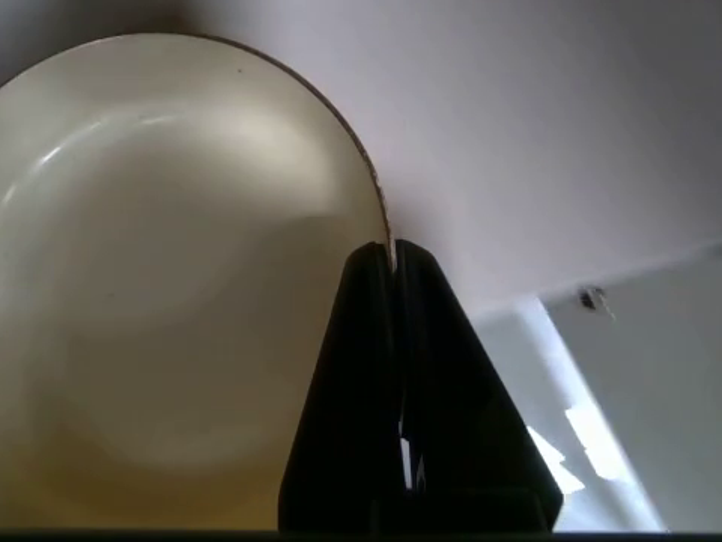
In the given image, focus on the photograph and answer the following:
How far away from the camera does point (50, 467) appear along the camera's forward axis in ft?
0.518

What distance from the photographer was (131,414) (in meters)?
0.168

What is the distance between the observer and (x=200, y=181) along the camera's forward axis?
0.169 meters

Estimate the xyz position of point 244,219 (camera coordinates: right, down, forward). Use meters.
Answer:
(-0.040, -0.018, 0.167)

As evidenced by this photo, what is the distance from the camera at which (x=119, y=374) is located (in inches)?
6.62

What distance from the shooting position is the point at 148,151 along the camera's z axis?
169mm

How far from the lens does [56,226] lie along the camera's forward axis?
16.6cm

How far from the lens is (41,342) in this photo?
17.1 centimetres

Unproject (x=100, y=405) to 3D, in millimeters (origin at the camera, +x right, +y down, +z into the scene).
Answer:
(-91, 47, 169)

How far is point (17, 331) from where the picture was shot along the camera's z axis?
0.558 feet

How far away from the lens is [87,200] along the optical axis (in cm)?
16.8
